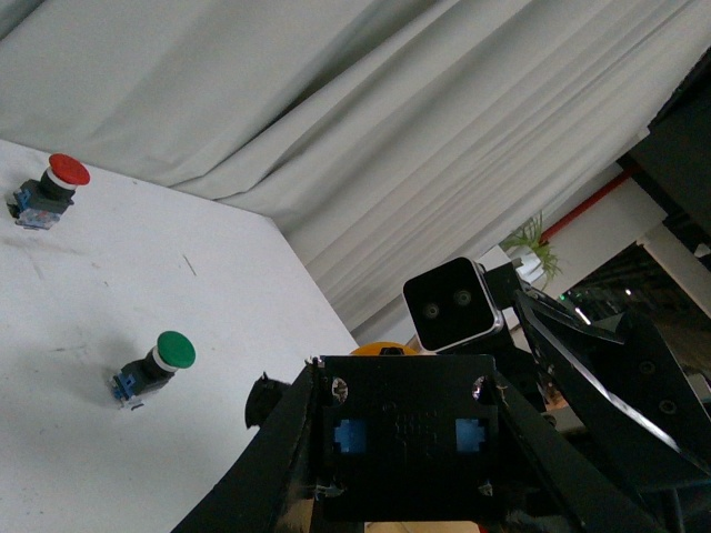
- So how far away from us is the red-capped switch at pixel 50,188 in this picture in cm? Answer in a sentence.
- It's roughly 42 cm from the lens.
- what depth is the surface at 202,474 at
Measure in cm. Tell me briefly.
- 41 cm.
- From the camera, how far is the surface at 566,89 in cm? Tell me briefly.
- Looks like 112 cm.
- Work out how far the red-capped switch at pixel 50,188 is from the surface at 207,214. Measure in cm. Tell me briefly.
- Around 34 cm, point to point.
